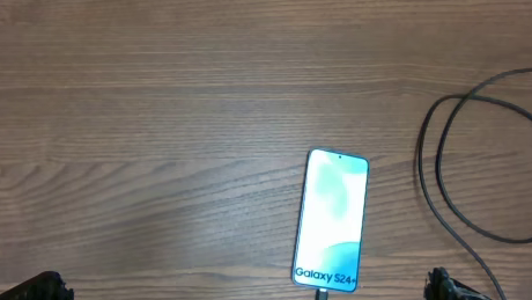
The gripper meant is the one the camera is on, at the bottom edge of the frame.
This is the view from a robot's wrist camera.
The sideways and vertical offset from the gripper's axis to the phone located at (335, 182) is 10.1cm right and 14.7cm down.
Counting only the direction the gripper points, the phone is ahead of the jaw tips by 31.9cm.
